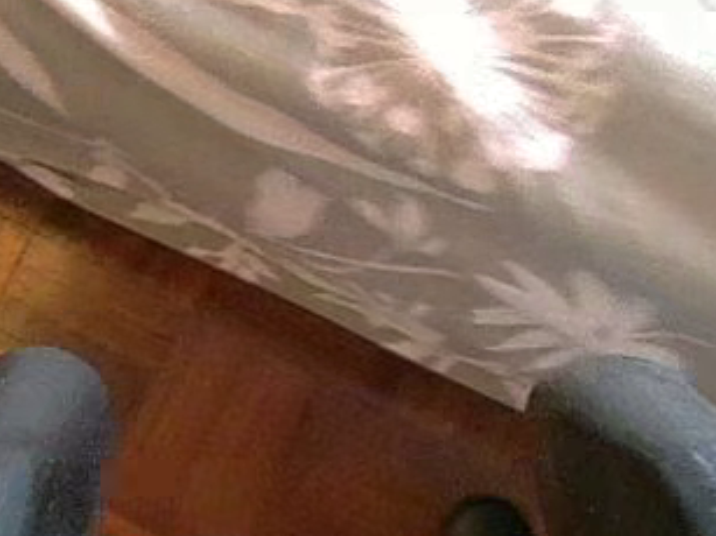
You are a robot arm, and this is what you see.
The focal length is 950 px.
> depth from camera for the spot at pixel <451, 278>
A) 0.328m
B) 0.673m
A
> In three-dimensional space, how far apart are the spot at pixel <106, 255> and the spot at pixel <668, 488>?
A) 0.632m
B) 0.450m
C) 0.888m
A
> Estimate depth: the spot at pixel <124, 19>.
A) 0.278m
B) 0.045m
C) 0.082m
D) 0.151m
A
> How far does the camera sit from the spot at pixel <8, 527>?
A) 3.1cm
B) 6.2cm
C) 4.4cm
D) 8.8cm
B
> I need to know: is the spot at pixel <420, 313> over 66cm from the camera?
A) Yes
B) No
B
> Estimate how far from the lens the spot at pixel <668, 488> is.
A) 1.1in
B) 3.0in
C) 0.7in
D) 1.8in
B
